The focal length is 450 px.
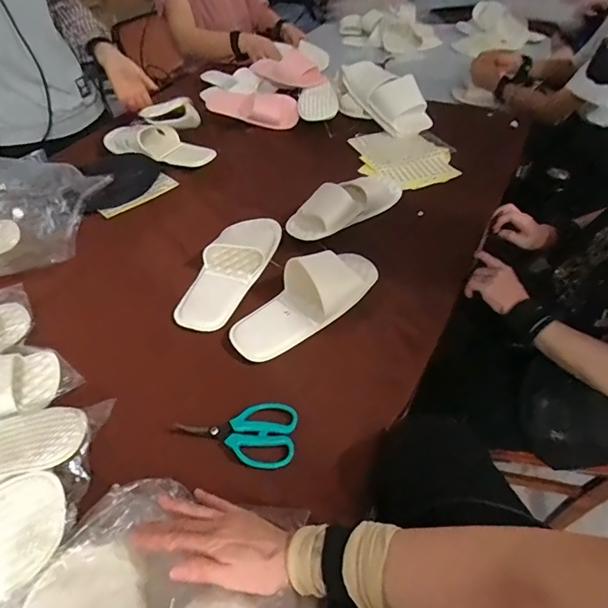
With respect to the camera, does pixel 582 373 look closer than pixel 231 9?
Yes

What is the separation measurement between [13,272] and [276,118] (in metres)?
0.683

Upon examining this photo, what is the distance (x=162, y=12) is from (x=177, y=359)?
1383 millimetres

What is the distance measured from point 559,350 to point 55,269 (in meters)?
0.846

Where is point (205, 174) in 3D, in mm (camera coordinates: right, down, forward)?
(-222, -293, 1019)

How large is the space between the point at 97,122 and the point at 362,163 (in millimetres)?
699

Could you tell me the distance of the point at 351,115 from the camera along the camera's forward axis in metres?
1.184

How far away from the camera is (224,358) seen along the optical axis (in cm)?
65.7

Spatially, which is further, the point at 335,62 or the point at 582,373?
the point at 335,62

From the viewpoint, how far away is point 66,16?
110.0 cm

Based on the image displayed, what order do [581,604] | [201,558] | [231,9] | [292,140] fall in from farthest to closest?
[231,9] → [292,140] → [201,558] → [581,604]

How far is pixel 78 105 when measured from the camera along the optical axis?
1.103m

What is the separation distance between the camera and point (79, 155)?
3.464 ft

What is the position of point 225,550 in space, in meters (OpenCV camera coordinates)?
(-0.076, 0.237, 0.435)

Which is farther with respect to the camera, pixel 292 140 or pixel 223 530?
pixel 292 140

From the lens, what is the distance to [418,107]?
3.510 feet

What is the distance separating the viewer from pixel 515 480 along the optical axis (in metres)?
1.057

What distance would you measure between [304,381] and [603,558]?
385mm

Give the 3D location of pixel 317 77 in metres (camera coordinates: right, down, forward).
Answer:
(0.036, -0.600, 1.196)

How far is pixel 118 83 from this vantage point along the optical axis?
44.33 inches

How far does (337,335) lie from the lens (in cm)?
67.1

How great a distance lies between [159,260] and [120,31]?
58.30 inches

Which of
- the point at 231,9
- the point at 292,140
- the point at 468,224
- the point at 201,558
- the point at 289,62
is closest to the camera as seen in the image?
the point at 201,558
